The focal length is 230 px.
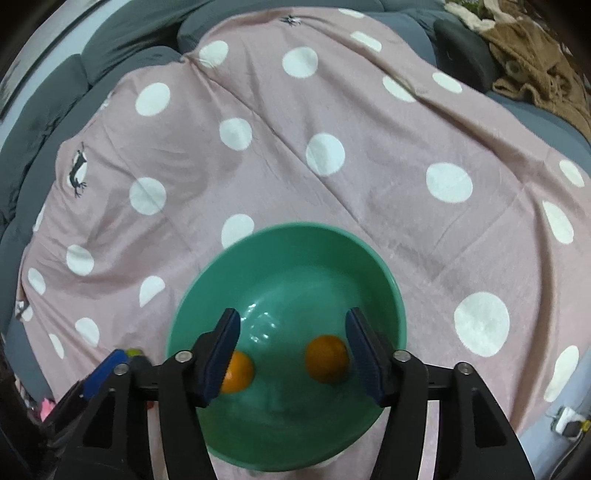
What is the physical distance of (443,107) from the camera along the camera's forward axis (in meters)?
0.236

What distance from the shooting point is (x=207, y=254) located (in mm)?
378

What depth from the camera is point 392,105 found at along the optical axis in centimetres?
27.1

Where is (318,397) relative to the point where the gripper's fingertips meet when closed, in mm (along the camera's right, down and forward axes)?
(20, 91, 42)

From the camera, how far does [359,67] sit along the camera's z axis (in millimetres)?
278

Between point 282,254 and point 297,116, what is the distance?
0.811ft

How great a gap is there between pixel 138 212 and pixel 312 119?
13.03 inches

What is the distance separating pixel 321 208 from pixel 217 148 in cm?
21.4

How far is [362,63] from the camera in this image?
0.913ft

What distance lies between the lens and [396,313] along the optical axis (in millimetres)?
124

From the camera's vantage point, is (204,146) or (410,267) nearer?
(410,267)

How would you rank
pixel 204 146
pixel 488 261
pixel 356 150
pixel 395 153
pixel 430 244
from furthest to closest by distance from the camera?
pixel 204 146
pixel 356 150
pixel 395 153
pixel 430 244
pixel 488 261

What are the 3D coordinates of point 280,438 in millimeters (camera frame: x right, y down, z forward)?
(-11, 156, 144)

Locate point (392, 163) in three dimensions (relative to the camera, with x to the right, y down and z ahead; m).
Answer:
(0.138, -0.127, 0.283)

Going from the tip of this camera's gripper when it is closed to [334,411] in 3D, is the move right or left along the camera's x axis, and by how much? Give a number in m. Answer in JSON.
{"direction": "right", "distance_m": 0.031}

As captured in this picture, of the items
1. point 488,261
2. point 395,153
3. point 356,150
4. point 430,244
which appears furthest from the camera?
point 356,150

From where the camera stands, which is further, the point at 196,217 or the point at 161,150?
the point at 196,217

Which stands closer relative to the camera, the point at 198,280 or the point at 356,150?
the point at 198,280

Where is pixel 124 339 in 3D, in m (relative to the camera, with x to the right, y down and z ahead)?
(-0.315, 0.160, 0.313)

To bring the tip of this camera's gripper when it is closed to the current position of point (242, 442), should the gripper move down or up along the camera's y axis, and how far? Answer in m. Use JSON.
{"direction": "down", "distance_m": 0.119}

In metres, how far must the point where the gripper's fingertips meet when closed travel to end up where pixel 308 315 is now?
0.104

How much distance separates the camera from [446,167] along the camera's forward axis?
24.6 centimetres

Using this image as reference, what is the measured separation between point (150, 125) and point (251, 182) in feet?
0.700

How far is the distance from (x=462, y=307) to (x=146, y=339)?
17.98 inches

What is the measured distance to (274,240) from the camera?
0.222m

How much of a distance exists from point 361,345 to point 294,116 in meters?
0.360

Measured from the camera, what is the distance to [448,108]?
23.0cm
